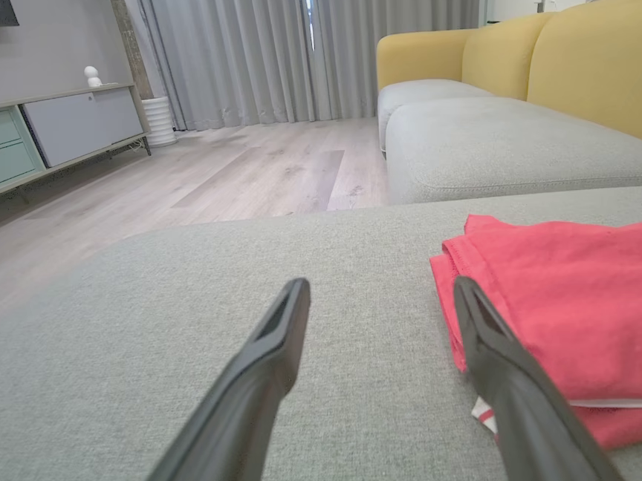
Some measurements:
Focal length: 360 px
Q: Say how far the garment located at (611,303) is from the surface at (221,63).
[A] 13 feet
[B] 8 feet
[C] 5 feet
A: A
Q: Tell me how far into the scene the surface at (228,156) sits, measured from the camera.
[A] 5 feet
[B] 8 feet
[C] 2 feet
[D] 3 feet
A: B
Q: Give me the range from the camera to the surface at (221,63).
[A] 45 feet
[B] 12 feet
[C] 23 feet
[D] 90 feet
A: B
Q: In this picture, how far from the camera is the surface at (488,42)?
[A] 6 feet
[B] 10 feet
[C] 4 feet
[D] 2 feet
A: A
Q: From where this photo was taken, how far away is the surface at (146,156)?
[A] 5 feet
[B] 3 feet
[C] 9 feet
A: C
